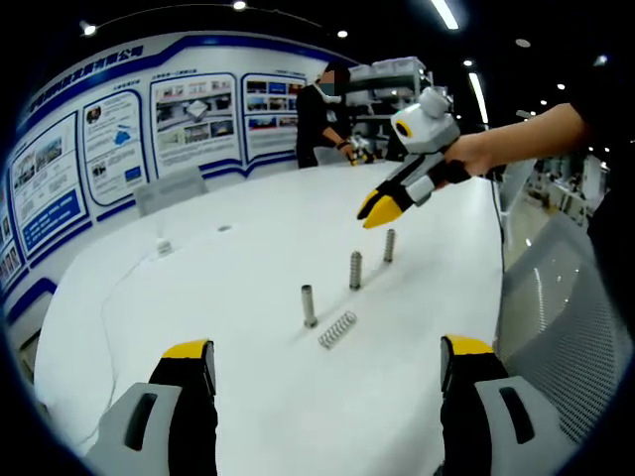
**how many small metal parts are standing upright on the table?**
Three are standing upright.

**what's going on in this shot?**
A wide-angle gripper view of a big white table with small metal parts on it, while someone on the right holds another yellow-tipped gripper over it and another person stands at the back.

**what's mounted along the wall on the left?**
blue and white display panels

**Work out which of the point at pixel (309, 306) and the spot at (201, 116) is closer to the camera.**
The point at pixel (309, 306).

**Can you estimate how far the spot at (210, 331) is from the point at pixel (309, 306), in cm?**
~13.7 cm.

